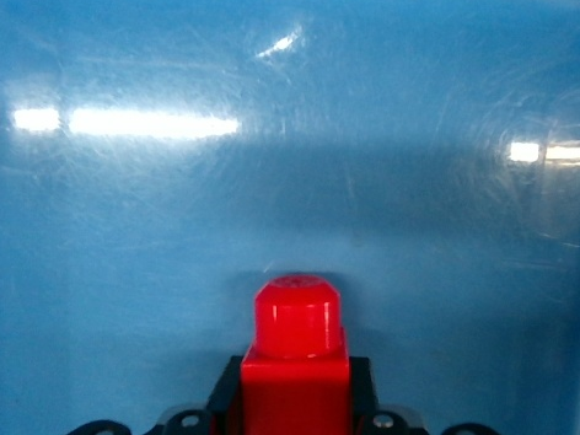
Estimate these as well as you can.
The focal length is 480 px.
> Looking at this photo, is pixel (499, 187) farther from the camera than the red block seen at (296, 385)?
yes
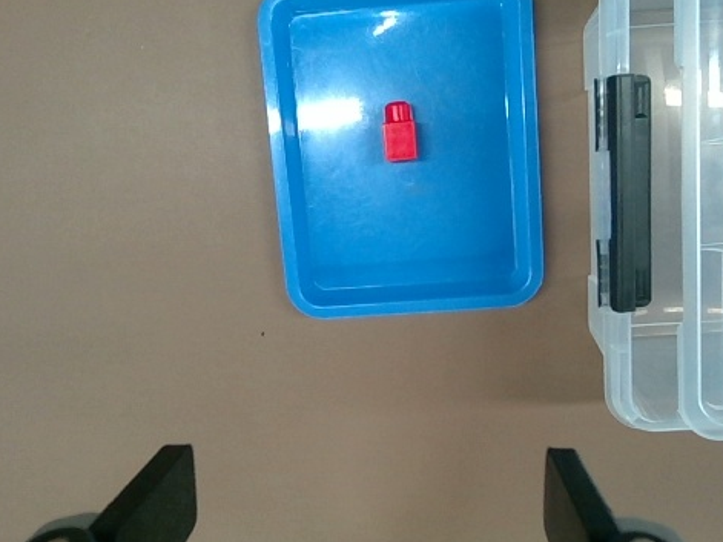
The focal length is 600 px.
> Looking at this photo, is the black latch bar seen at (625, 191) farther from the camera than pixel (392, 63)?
no
